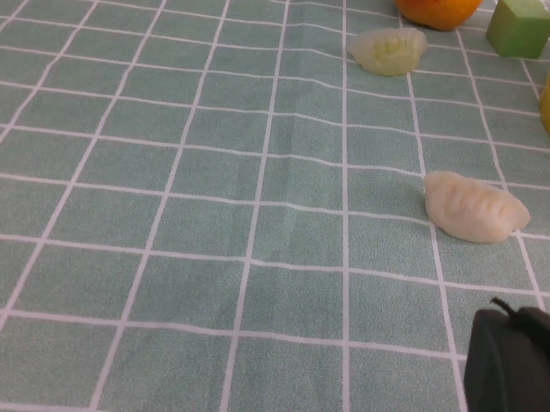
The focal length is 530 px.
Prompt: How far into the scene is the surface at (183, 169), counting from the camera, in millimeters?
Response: Close to 299 millimeters.

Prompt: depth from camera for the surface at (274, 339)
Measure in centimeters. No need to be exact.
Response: I'd say 23 centimeters.

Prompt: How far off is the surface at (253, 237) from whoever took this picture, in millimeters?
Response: Maybe 268 millimeters.

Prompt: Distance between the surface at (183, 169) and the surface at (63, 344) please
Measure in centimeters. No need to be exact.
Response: Around 11 centimeters, point to point.

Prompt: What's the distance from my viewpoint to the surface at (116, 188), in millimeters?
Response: The depth is 285 millimeters.

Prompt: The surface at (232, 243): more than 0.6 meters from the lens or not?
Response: no

